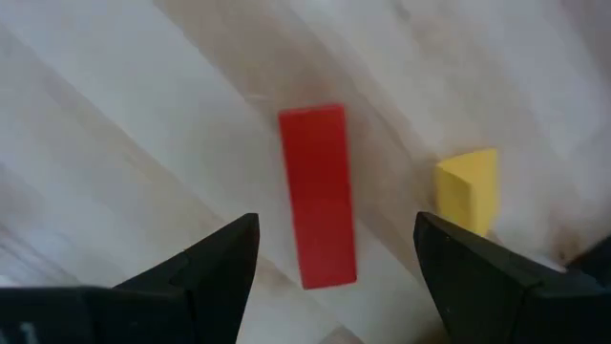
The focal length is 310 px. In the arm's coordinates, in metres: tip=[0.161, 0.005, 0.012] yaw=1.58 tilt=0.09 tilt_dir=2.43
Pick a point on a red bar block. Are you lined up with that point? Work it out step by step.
Red bar block: pixel (317, 195)
Spot straight below the gripper: (332, 206)
Offset right in the image: about -0.006 m
Offset up in the image: about 0.005 m
Image right, in the arm's axes = (cos(yaw), sin(yaw)) = (cos(1.58), sin(1.58)) = (-0.009, 1.000)
Image up, in the arm's axes = (-sin(yaw), cos(yaw)) = (-1.000, -0.009)
Move = offset right * image right + offset up * image up = -0.006 * (-0.009, 1.000) + 0.005 * (-1.000, -0.009) = (-0.005, -0.006) m
Target = tip + move = (0.161, 0.005) + (-0.005, -0.006) = (0.156, -0.001) m
Distance to move = sqrt((-0.005)^2 + (-0.006)^2) = 0.008 m
Lined up (within 0.02 m)? 0.008 < 0.02, so yes
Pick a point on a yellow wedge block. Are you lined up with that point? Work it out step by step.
Yellow wedge block: pixel (470, 187)
Spot straight below the gripper: (332, 206)
Offset right in the image: about 0.057 m
Offset up in the image: about 0.007 m
Image right, in the arm's axes = (cos(yaw), sin(yaw)) = (cos(1.58), sin(1.58)) = (-0.009, 1.000)
Image up, in the arm's axes = (-sin(yaw), cos(yaw)) = (-1.000, -0.009)
Move = offset right * image right + offset up * image up = 0.057 * (-0.009, 1.000) + 0.007 * (-1.000, -0.009) = (-0.008, 0.057) m
Target = tip + move = (0.161, 0.005) + (-0.008, 0.057) = (0.153, 0.062) m
Distance to move = sqrt((-0.008)^2 + 0.057^2) = 0.058 m
Lined up (within 0.02 m)? 0.058 >= 0.02, so no
